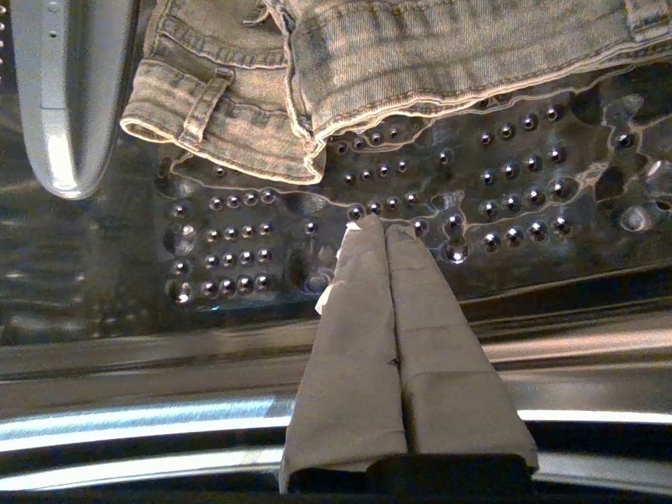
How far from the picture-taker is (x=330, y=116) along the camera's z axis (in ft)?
0.543

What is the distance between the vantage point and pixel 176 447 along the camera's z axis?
0.164m

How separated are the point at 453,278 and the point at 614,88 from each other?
0.347 ft

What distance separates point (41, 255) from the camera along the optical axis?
255 millimetres

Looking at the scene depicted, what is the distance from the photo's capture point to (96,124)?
0.874 ft

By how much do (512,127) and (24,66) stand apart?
26.9 centimetres

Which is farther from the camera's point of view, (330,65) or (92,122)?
(92,122)

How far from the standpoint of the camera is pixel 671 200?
17.6cm

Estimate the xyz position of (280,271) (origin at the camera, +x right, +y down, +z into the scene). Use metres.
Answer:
(-0.031, 0.011, 0.256)

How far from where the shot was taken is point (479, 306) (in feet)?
0.672

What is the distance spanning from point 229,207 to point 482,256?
0.144 metres

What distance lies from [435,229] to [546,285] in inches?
2.29

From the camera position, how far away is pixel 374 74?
0.526 ft

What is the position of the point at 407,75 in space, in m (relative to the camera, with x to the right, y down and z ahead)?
(0.025, -0.062, 0.160)

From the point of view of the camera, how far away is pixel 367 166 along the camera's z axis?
25.2 centimetres

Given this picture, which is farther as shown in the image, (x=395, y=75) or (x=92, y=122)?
(x=92, y=122)

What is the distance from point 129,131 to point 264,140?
0.244 feet

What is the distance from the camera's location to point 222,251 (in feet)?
0.859

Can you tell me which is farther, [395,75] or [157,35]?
[157,35]

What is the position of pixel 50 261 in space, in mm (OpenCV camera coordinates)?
(-160, 5, 256)

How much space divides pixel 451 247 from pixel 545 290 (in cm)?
4.8
